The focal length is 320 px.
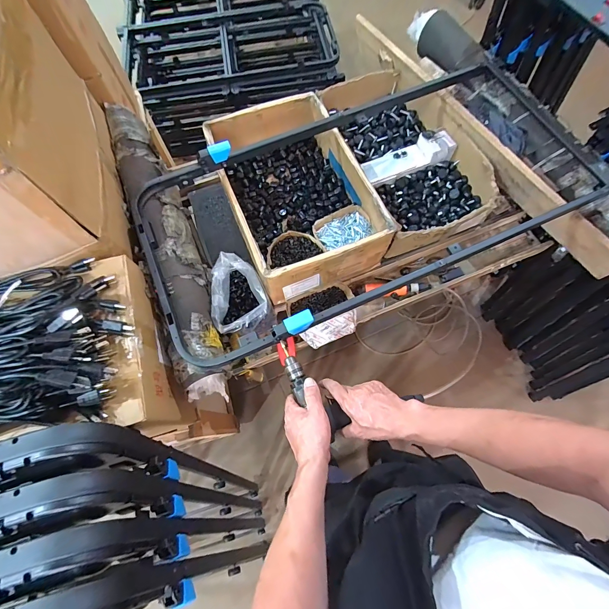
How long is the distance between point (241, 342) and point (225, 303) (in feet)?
0.546

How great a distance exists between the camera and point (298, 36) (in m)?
1.853

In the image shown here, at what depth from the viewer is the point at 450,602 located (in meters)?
0.255

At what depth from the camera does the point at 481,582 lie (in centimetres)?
25.5

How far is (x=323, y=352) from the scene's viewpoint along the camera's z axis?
1534 mm

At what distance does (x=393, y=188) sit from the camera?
3.125 feet

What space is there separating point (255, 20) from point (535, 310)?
2073 millimetres

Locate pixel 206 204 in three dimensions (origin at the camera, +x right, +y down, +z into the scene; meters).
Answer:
(-0.312, -0.318, 1.011)

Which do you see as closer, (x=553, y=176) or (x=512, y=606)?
(x=512, y=606)

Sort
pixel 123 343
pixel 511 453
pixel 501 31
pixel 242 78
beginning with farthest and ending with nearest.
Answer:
pixel 242 78 > pixel 501 31 > pixel 123 343 > pixel 511 453

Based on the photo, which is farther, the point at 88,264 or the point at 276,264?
the point at 276,264

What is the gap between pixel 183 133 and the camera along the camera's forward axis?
1.708 metres

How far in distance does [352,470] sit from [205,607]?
727 millimetres

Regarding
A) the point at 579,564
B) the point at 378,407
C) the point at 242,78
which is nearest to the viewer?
the point at 579,564

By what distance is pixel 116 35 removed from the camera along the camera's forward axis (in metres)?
1.619

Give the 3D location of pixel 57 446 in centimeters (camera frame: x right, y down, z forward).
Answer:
(-34.7, 20.0, 44.3)

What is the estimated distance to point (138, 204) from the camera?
0.755m

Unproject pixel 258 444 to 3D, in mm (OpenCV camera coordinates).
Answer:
(-204, 623, 1404)

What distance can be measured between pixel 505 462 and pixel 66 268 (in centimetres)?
81.9

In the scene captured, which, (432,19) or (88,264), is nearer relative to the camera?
(88,264)

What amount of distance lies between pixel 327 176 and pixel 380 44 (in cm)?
50.9

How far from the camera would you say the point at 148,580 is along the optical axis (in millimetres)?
476

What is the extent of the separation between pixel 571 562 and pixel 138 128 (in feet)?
3.880
